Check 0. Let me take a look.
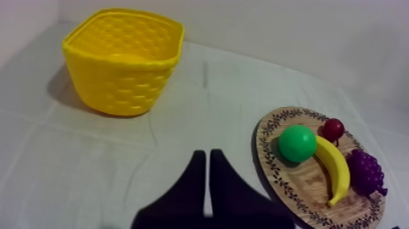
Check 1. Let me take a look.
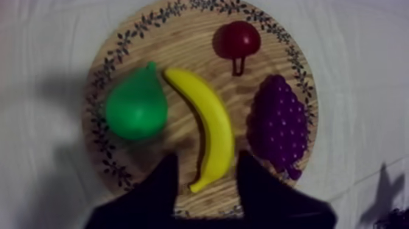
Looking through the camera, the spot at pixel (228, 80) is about 12.1 inches away.
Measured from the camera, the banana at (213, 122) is 10.4 inches away.
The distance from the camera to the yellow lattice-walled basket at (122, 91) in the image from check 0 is 13.3 inches.
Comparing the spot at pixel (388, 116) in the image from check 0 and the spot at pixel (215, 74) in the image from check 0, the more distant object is the spot at pixel (388, 116) in the image from check 0.
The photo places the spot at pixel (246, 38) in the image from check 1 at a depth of 10.5 inches.
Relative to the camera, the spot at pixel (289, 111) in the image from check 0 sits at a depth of 19.9 inches.
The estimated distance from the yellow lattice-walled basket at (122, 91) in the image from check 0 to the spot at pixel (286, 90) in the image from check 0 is 17.3 inches.
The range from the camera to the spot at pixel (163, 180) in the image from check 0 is 12.3 inches.
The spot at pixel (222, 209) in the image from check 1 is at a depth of 11.8 inches.
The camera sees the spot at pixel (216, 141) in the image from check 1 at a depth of 10.5 inches.
